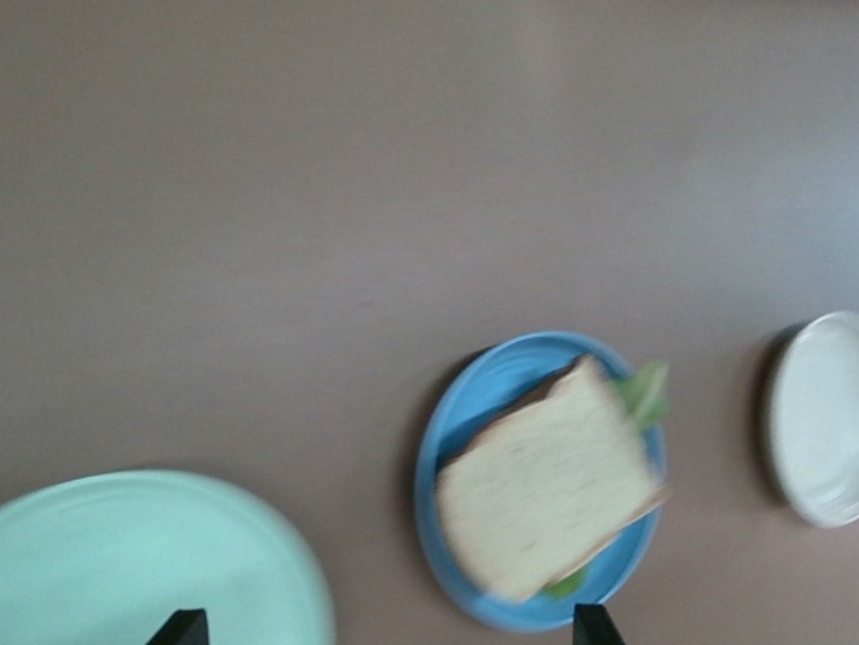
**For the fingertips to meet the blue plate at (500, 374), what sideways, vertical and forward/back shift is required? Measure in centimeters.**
right 5.5 / up 4.9 / forward 25.6

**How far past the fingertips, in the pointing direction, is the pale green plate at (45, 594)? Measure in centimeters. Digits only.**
12.6

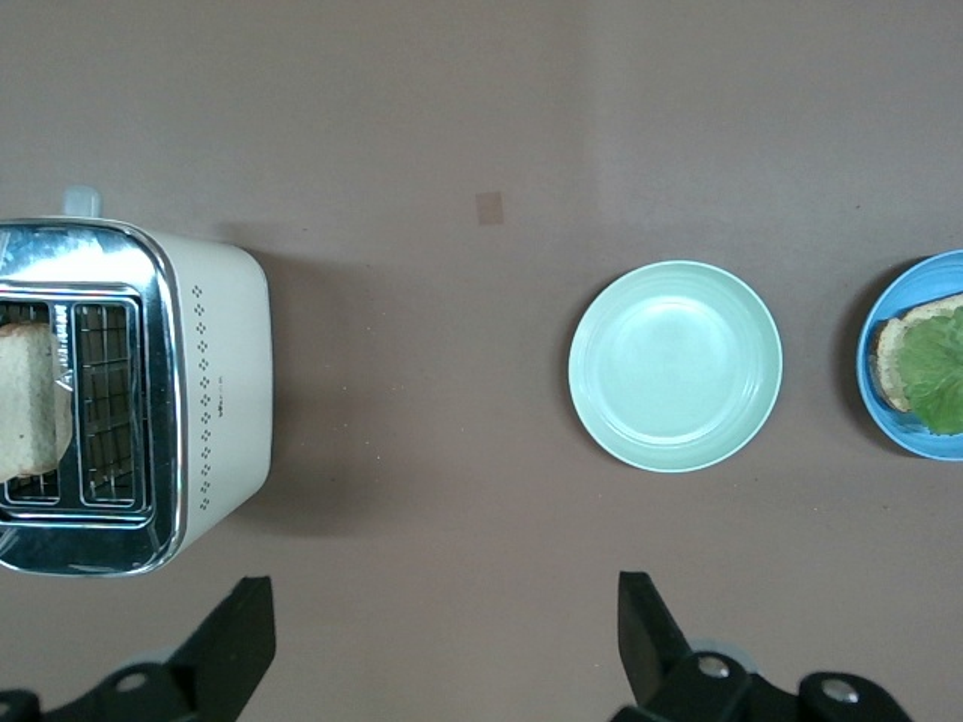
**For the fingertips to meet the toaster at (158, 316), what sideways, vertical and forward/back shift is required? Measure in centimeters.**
left 20.6 / up 7.6 / forward 22.6

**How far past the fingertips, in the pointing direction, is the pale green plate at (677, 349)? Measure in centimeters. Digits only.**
39.7

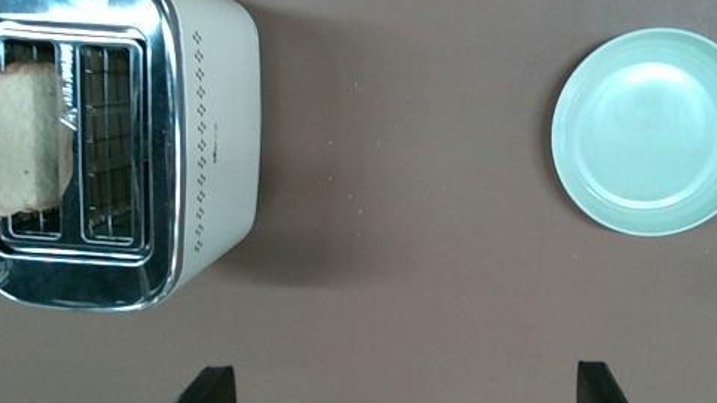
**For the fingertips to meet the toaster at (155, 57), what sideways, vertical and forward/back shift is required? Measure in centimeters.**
left 18.6 / up 11.1 / forward 23.2

